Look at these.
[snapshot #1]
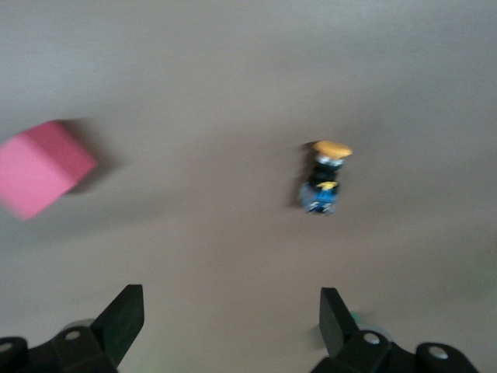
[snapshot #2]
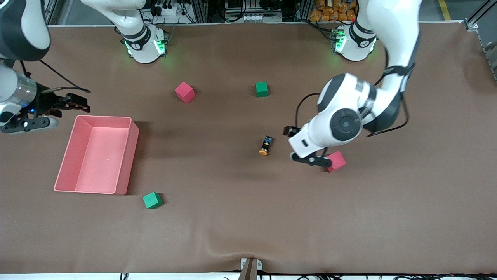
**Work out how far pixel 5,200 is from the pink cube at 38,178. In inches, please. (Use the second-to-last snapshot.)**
Roughly 1.5 inches

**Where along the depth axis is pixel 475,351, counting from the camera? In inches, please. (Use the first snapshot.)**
Roughly 21.7 inches

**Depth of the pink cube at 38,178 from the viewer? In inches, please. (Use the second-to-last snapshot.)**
Roughly 10.3 inches

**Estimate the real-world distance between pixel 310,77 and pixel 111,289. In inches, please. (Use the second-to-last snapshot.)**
Roughly 14.0 inches

